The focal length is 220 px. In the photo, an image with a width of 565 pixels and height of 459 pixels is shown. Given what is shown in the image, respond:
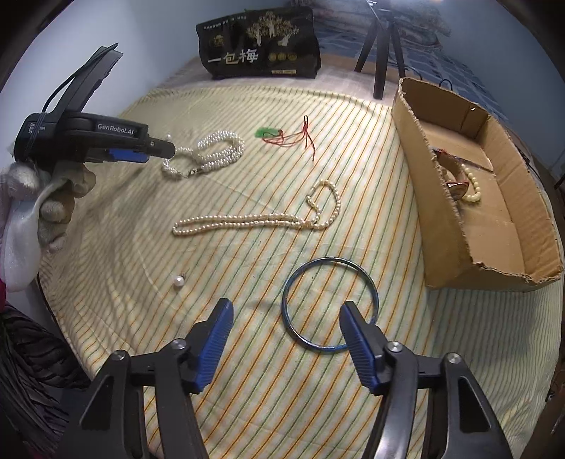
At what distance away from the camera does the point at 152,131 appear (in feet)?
0.910

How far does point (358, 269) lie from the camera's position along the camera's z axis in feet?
0.517

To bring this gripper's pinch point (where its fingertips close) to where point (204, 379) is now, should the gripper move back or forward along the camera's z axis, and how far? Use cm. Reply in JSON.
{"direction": "back", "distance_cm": 6.4}

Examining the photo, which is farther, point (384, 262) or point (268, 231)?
point (268, 231)

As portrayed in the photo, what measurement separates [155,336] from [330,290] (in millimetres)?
150

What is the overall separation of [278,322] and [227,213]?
106mm

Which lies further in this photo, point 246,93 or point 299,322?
point 246,93

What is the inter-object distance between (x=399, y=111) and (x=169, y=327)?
31.6cm

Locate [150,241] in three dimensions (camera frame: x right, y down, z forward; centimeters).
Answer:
(-13.5, -0.4, 19.1)

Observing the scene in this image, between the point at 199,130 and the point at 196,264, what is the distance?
199mm

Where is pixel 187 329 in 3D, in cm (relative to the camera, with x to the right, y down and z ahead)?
(-7.7, 6.7, 15.1)

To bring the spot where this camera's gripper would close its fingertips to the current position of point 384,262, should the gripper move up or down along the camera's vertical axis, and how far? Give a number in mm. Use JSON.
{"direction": "up", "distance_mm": 22}

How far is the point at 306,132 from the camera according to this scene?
229 mm

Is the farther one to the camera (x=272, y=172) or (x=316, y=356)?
(x=272, y=172)

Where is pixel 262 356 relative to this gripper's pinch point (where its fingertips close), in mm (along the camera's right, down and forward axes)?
(-17, 43, 10)

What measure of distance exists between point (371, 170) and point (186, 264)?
7.78 inches

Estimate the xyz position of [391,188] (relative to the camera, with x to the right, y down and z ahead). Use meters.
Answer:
(0.103, -0.055, 0.186)

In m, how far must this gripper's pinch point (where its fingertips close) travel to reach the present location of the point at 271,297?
0.030

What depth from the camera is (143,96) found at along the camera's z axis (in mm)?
357

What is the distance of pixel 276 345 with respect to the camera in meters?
0.142

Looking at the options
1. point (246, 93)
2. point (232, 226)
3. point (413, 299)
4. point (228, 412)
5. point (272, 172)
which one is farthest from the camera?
point (246, 93)

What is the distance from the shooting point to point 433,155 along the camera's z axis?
122 mm

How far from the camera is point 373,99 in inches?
10.70

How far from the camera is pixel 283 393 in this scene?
127 millimetres

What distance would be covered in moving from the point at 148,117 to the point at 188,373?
0.443 meters

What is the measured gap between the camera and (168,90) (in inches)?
13.57

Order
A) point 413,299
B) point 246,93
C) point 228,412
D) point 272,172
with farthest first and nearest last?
point 246,93
point 272,172
point 413,299
point 228,412
